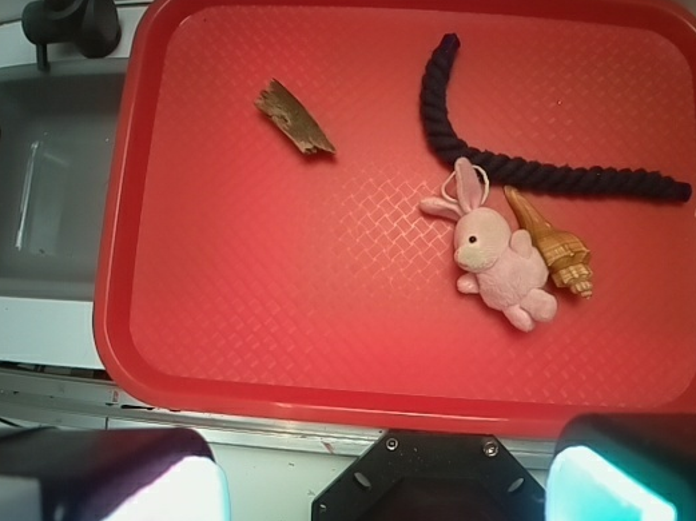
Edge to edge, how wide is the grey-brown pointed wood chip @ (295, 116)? 0.8 in
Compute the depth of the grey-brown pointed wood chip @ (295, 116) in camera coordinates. 10.9 in
